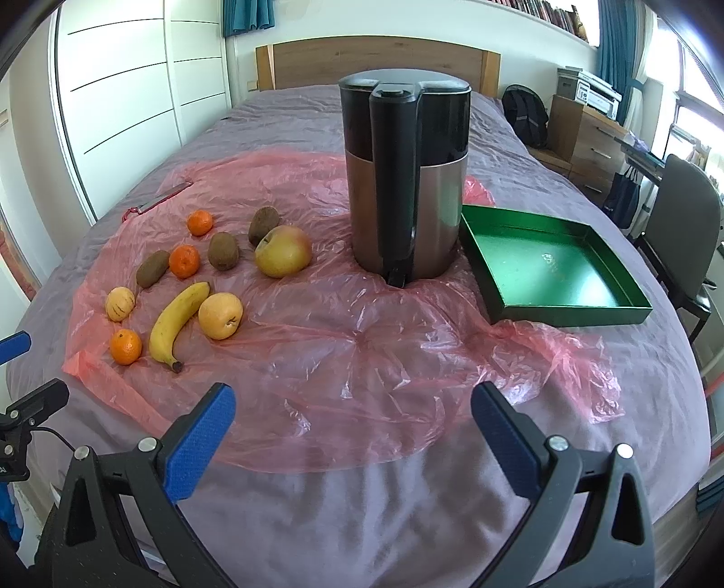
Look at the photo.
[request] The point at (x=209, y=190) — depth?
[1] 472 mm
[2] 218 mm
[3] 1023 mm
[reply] 1
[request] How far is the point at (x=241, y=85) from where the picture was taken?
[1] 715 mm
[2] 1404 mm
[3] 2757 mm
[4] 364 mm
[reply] 2
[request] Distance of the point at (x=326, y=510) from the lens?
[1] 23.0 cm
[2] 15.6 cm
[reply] 2
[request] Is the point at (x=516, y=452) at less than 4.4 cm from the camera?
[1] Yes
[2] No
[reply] 2
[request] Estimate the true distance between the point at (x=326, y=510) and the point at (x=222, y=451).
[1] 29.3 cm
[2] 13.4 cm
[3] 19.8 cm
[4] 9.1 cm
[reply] 4
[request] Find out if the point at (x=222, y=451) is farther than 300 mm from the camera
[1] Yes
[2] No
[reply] 2
